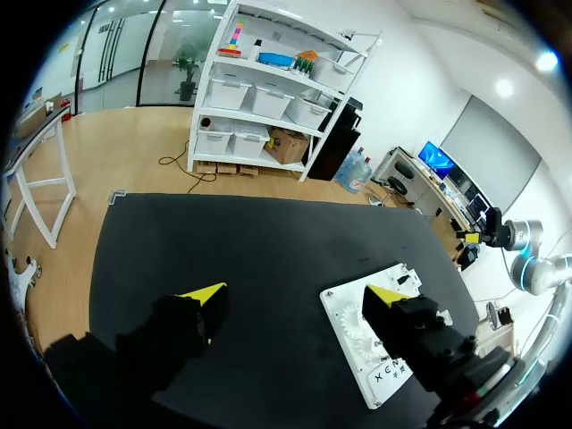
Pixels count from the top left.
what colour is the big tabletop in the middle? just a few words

black or very dark grey

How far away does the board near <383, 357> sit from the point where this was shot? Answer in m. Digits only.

0.210

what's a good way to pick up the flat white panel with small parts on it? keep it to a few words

grip its edges, keep it level

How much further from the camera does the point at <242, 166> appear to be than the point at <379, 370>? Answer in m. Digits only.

1.363

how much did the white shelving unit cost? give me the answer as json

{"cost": null, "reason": "can't tell the price from a photo"}

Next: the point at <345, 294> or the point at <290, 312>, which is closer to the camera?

point at <290, 312>

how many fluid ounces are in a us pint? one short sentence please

there are 16 us fluid ounces in a us pint.

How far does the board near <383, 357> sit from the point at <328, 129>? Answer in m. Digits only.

1.680

